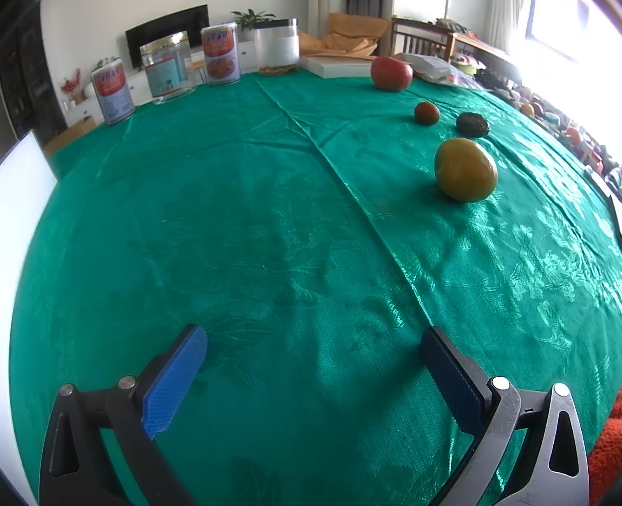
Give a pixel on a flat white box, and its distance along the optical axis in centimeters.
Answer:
(340, 66), 36.0 centimeters

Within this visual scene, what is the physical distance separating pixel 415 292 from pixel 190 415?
126 mm

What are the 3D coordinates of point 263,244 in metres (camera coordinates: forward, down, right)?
(0.144, -0.005, -0.027)

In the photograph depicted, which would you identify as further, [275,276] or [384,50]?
[384,50]

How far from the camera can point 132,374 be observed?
9.5 centimetres

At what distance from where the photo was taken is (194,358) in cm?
9.4

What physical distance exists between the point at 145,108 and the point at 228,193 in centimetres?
37.9

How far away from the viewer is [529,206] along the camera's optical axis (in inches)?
6.84

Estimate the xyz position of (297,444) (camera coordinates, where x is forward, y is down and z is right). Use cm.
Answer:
(8.2, 7.8, -0.6)

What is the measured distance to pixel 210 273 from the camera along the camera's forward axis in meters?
0.132

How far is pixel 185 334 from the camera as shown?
95mm

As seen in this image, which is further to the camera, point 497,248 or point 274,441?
point 497,248

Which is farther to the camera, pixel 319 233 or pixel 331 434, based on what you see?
pixel 319 233

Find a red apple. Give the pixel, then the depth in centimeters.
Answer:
(392, 73), 30.3 centimeters

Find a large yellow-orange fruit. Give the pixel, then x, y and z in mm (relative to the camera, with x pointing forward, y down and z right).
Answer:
(465, 169), at (145, -58, 106)

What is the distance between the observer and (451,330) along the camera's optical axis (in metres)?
0.111

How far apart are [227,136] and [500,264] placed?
0.865 feet

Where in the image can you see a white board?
[12, 213]

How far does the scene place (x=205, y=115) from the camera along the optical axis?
27.4 cm

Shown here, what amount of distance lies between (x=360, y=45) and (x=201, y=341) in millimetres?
1937

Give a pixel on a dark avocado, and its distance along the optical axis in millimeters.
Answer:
[473, 124], 236 millimeters

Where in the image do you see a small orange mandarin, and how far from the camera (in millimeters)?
(426, 113), 242 millimeters

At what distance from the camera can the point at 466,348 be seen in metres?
0.104
